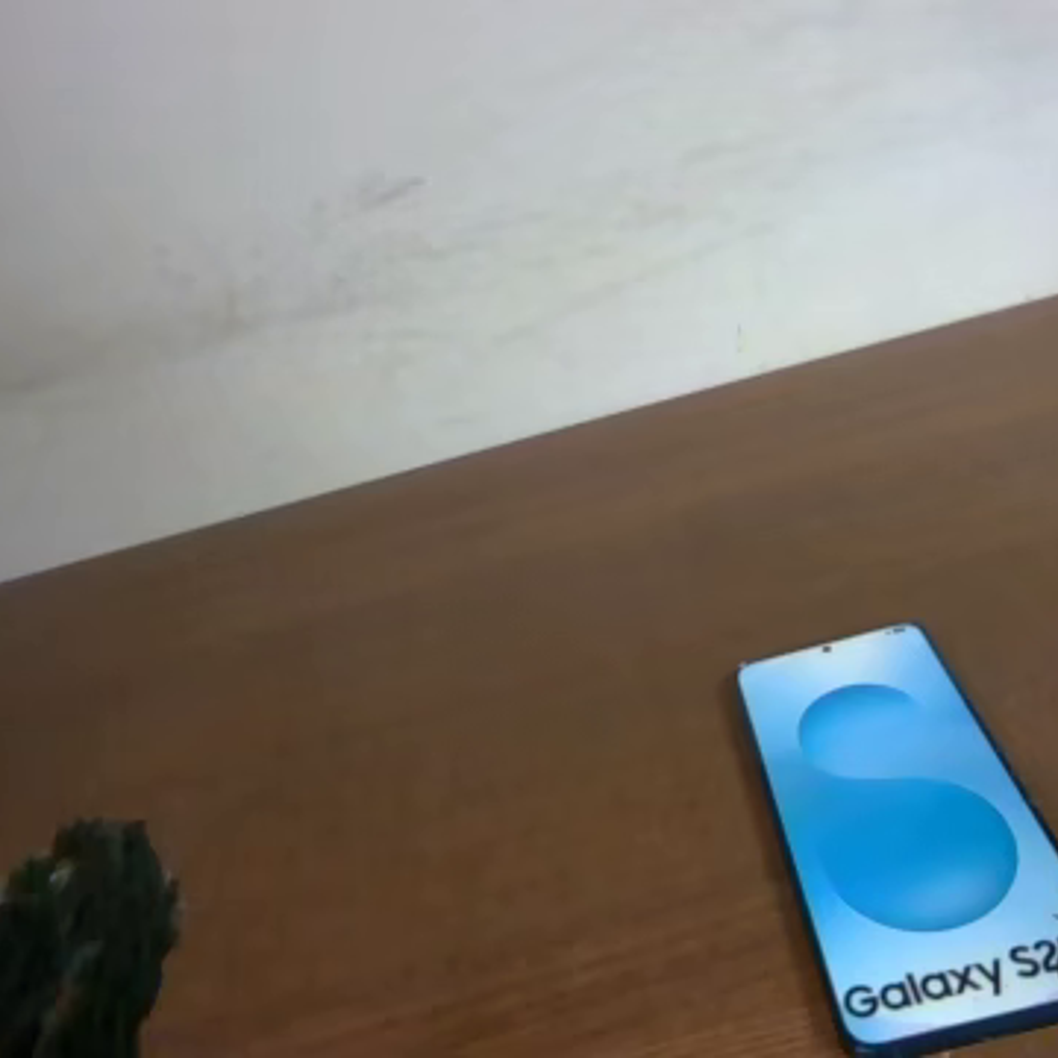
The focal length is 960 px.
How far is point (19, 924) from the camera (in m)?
0.074
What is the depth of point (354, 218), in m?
0.556
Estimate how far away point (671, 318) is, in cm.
60.5
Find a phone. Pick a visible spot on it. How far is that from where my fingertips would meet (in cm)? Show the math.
Where the fingertips would meet: pixel (612, 868), depth ≈ 9.5 cm
Phone: pixel (918, 839), depth ≈ 28.6 cm
Forward = object depth - fingertip depth = 28.6 - 9.5 = 19.1 cm
Right of the fingertips ≈ 9.0 cm
Down from the fingertips ≈ 5.9 cm
Distance = sqrt(forward^2 + right^2 + down^2) = sqrt(19.1^2 + 9.0^2 + 5.9^2) = 21.9 cm
